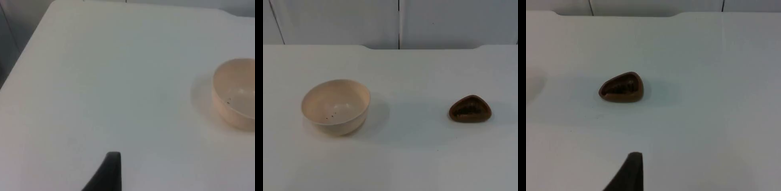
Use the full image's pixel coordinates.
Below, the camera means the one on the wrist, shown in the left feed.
### Report the depth value at the bowl located at column 240, row 94. In mm, please.
522

### What depth does the camera see the surface at column 142, row 154 at (mm)?
434

### Tell me how much more distant the surface at column 213, row 63 is than the surface at column 28, row 118. In mm, please.
110

### Tell me whether the surface at column 230, row 127 is closer to the camera than the surface at column 144, row 48. Yes or no?
yes

### Determine whether the surface at column 61, row 131 is positioned at a distance of less than 300 millimetres from the camera. Yes or no?
no

### What is the distance between the camera and the surface at column 241, row 129 (mm)?
470

### Taking depth into account, what's the distance between the surface at column 61, row 131 and the bowl located at column 240, row 94 (mm)?
357

